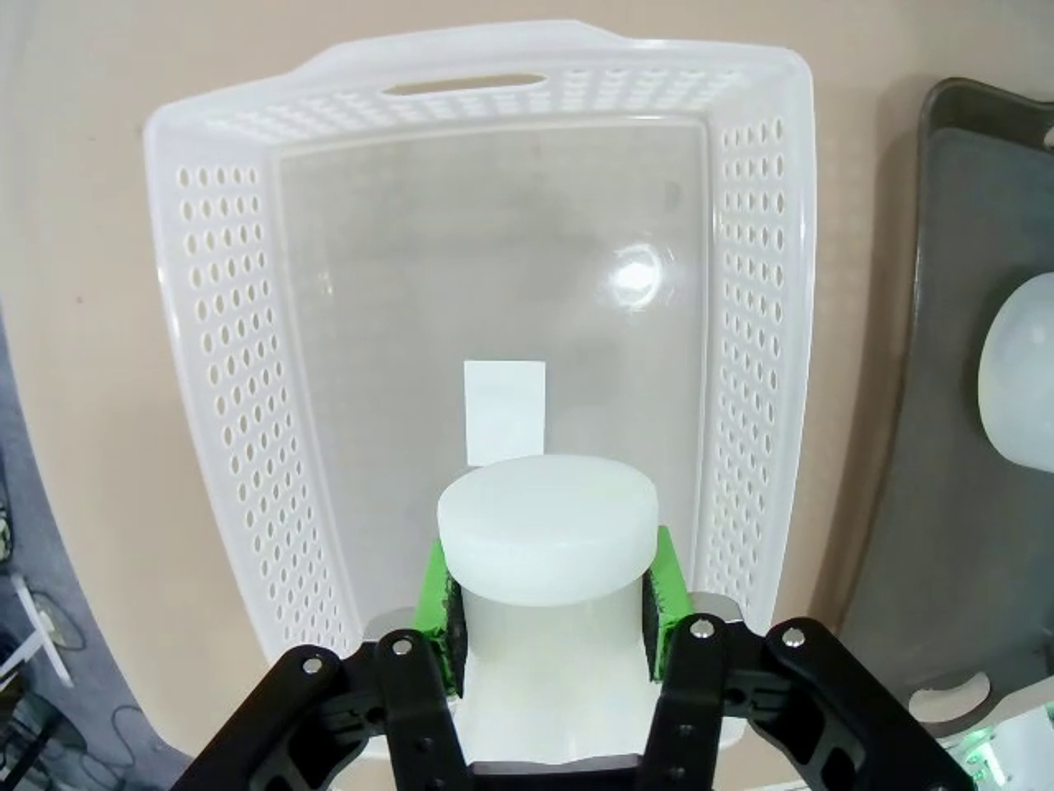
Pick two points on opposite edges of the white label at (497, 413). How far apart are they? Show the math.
Physical span ≈ 3.4 cm
Opposite edges: (466, 413), (544, 413)
Apparent span = 544 - 466 = 78 px
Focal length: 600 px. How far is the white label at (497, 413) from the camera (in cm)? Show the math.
Depth = focal length × physical span / apparent span = 600 × 3.4 / 78 = 26.2 cm
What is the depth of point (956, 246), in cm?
22.3
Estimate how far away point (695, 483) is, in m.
0.269
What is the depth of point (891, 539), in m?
0.279
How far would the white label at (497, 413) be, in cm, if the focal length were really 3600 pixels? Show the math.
Depth = focal length × physical span / apparent span = 3600 × 3.4 / 78 = 156.9 cm
